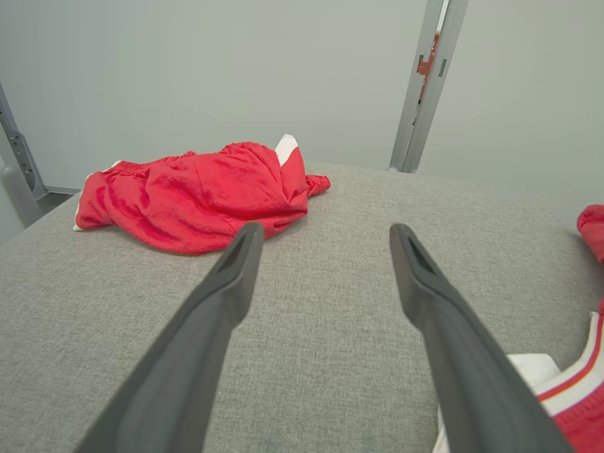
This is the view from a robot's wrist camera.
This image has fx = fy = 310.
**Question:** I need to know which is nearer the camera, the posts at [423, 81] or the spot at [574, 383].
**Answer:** The spot at [574, 383]

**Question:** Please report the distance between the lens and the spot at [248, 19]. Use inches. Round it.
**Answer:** Around 24 inches

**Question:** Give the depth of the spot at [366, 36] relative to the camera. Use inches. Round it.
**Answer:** Around 24 inches

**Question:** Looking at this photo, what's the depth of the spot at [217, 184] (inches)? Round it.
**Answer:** Around 11 inches

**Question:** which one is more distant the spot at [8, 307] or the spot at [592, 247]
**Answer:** The spot at [592, 247]

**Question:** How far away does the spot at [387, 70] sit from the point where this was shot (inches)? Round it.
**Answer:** Around 25 inches

